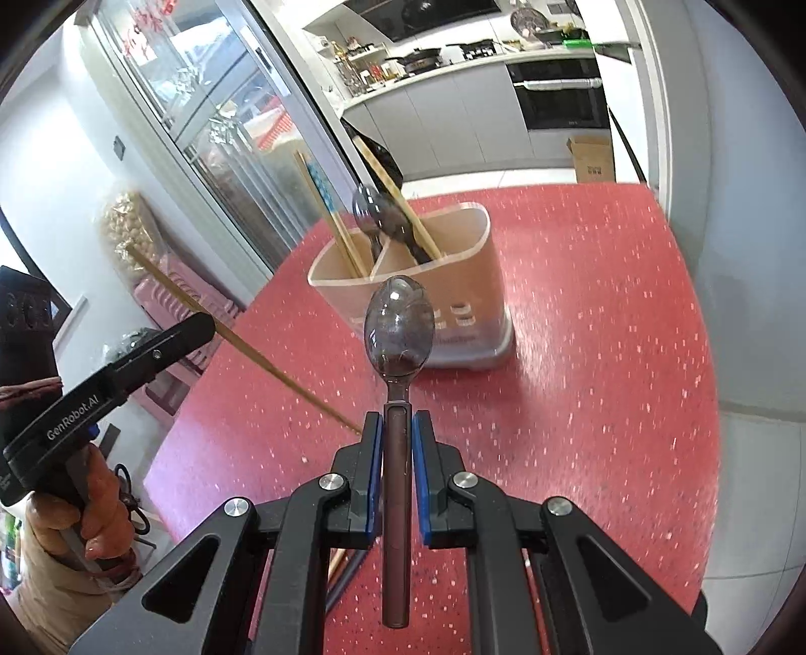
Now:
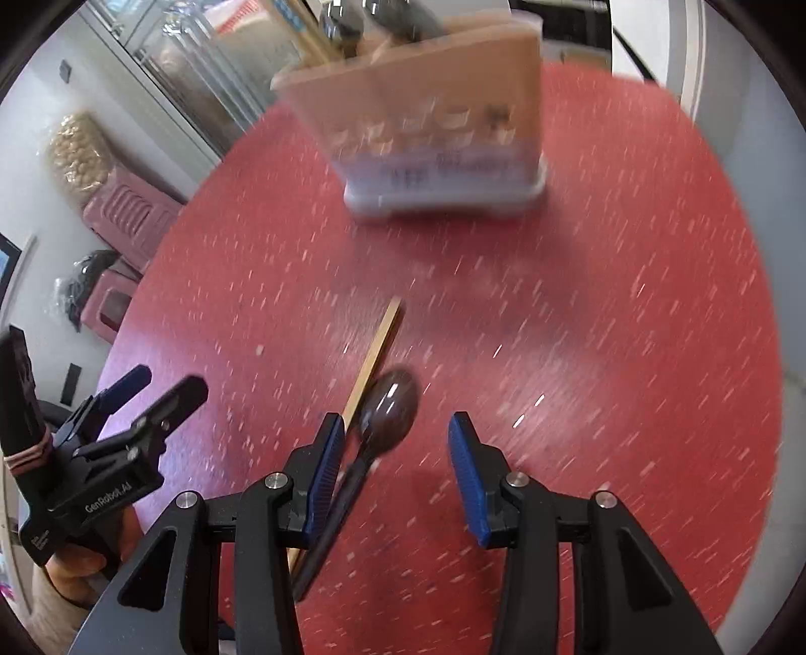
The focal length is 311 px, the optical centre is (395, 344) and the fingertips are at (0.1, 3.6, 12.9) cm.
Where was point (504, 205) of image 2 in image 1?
[478, 361]
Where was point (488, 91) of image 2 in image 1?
[452, 296]
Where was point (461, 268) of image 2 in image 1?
[444, 412]
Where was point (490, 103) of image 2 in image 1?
[454, 303]
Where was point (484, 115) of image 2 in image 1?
[450, 311]
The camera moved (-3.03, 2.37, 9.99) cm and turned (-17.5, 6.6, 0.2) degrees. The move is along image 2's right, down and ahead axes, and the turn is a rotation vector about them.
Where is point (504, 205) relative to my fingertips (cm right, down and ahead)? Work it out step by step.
Match in image 1: (478, 361)
Lens distortion: too large to triangulate
Depth by eye ≈ 18.6 cm
Right of the camera ≈ 7.4 cm
Down from the camera ≈ -9.4 cm
Offset = (right, down, depth) − fingertips = (7.4, -9.4, 18.6) − (0.1, 3.6, 12.9) = (7.3, -13.0, 5.7) cm
Between the fingers? no
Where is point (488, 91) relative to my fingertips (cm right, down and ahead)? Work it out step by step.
Match in image 1: (452, 296)
Lens distortion: too large to triangulate
Depth by eye ≈ 11.1 cm
Right of the camera ≈ 4.7 cm
Down from the camera ≈ -12.6 cm
Offset = (right, down, depth) − fingertips = (4.7, -12.6, 11.1) − (0.1, 3.6, 12.9) = (4.6, -16.2, -1.8) cm
Between the fingers? no
